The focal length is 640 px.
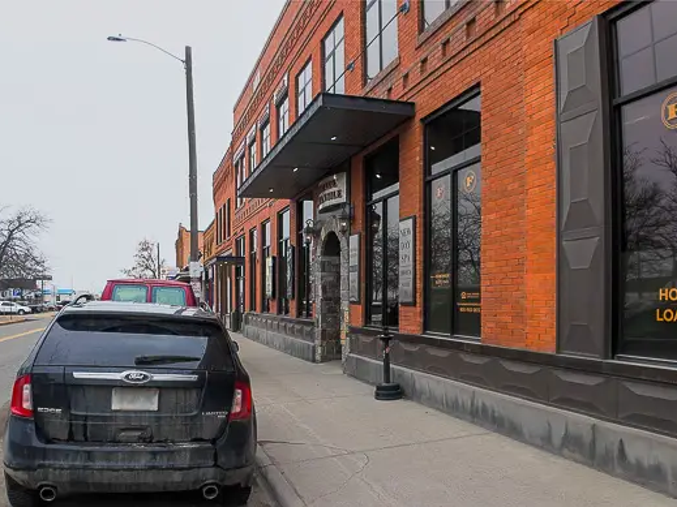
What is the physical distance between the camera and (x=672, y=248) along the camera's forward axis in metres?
5.47

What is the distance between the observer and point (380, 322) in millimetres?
11875

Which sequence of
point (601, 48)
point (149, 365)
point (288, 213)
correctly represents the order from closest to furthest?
point (149, 365) < point (601, 48) < point (288, 213)

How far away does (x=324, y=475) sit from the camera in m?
5.84

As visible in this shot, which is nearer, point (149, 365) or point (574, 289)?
point (149, 365)

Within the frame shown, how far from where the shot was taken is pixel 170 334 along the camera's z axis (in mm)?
4843

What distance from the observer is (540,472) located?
18.8 feet

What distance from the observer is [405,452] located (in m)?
6.50

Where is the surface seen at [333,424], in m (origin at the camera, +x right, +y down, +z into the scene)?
(-0.06, 2.11, 7.98)

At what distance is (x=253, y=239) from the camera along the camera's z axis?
25.8 m

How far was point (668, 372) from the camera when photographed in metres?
5.17

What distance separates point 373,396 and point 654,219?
5.43 metres

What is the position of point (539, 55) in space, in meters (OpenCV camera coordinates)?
(2.21, -2.19, 7.02)

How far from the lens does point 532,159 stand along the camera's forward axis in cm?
701

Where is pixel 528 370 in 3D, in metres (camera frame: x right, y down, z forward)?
(2.09, 1.29, 6.98)

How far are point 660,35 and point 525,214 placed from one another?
2268 millimetres

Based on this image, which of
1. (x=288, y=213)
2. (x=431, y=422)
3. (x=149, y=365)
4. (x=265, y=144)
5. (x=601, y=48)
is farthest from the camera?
(x=265, y=144)

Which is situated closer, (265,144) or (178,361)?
(178,361)

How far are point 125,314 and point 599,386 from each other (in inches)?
166

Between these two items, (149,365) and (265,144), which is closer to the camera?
(149,365)

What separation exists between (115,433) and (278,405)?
200 inches

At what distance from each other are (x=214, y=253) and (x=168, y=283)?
29.1 metres

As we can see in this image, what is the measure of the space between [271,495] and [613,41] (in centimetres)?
531
